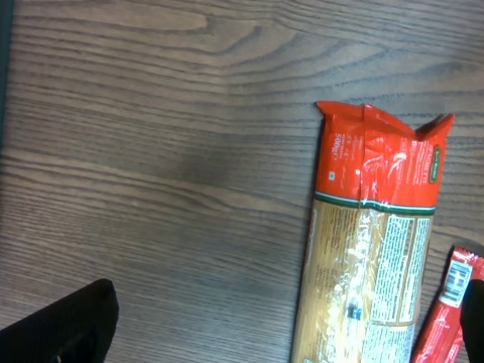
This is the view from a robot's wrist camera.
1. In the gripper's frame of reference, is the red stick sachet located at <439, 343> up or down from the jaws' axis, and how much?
Move the gripper 14.6 centimeters down.
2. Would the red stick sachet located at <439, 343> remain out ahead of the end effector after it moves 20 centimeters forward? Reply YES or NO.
NO
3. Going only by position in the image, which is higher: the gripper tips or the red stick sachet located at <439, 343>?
The gripper tips are higher in the image.
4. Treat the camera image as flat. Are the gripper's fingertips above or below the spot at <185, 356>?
The gripper's fingertips appear above the spot at <185, 356> in the camera image.
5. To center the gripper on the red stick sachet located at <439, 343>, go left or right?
Confirmed: right.
